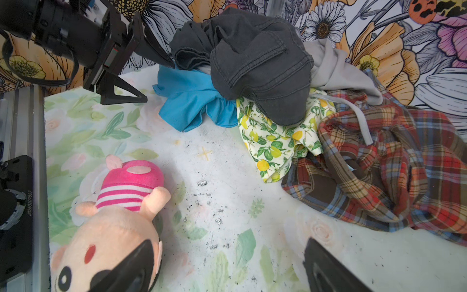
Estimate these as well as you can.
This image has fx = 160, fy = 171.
After a quarter turn to the right, which edge would the plaid cloth at pixel <391, 185> be closer to, the top or bottom? -> Bottom
Would you be wrong to say the plaid cloth at pixel <391, 185> is in neither the centre nor the left of the picture? -> No
